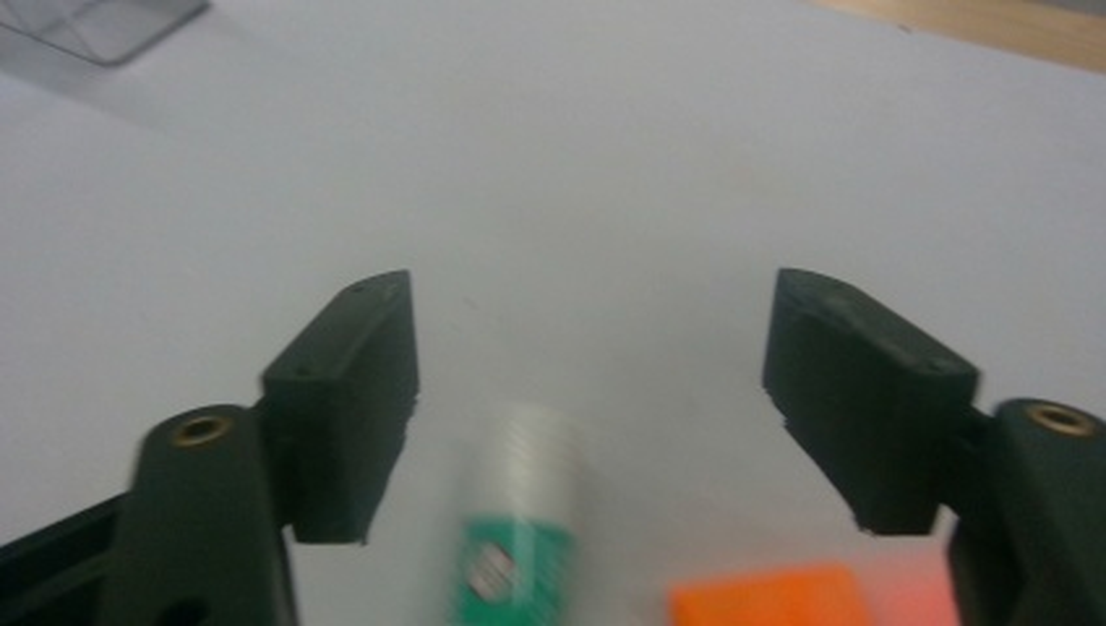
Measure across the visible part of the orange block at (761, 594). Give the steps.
Real size: about 4.0 cm
Endpoints: (671, 594), (859, 594)
Size in pixels = 859 - 671 = 188 px
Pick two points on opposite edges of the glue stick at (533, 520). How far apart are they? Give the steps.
Real size: about 2.4 cm
Endpoints: (465, 511), (574, 526)
Size in pixels = sqrt((574 - 465)^2 + (526 - 511)^2) = 110 px
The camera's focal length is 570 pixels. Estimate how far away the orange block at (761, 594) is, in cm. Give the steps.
Distance from the camera = focal length * real size / size in pixels = 570 * 4.0 / 188 = 12.1 cm
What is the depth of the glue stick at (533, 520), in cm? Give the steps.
Distance from the camera = focal length * real size / size in pixels = 570 * 2.4 / 110 = 12.4 cm
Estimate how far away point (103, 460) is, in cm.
14.6
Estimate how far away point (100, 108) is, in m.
0.219
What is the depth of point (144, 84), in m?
0.227
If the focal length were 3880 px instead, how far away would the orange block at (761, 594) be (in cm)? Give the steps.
Distance from the camera = focal length * real size / size in pixels = 3880 * 4.0 / 188 = 82.6 cm
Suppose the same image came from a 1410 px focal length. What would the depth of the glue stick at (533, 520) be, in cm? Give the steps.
Distance from the camera = focal length * real size / size in pixels = 1410 * 2.4 / 110 = 30.8 cm
